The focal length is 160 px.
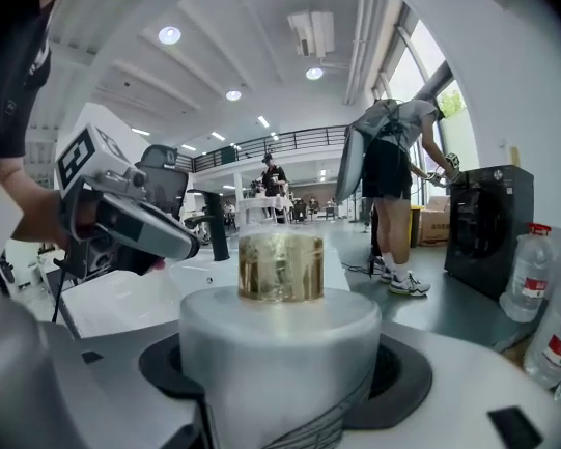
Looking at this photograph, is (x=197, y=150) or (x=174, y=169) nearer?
(x=174, y=169)

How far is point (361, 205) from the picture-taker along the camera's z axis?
18.300 ft

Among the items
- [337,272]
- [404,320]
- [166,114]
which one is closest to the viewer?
[337,272]

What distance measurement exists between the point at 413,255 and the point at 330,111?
21.676 ft

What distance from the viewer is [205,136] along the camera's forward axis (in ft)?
21.709

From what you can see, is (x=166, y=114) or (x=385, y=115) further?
(x=166, y=114)

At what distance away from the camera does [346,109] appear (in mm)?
5546

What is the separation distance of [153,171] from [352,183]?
51.24 inches

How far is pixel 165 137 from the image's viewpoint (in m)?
6.460

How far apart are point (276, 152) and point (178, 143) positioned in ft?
17.008

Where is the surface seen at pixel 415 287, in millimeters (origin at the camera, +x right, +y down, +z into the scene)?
(917, 408, 808)

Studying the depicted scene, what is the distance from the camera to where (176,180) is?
112.3 centimetres

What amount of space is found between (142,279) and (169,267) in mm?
87

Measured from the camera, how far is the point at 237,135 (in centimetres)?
659.5

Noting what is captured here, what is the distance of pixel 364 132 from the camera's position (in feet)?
2.478

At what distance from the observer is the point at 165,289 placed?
34.6 cm

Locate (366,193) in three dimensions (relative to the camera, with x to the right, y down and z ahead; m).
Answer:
(0.585, -0.219, 0.984)

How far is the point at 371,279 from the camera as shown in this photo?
3.708 feet

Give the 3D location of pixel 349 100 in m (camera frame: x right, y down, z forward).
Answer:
(2.832, -5.159, 5.245)

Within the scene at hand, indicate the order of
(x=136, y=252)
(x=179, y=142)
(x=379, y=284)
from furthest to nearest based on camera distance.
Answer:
(x=179, y=142) > (x=379, y=284) > (x=136, y=252)

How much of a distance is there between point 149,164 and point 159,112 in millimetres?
7747

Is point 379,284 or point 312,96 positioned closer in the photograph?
point 379,284

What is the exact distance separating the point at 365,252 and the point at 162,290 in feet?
6.725
